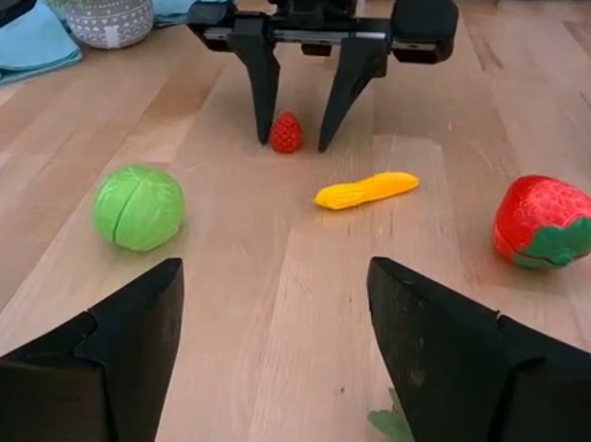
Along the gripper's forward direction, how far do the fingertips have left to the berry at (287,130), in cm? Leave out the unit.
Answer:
20.7
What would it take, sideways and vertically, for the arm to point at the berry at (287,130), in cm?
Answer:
2.8 right and 0.1 up
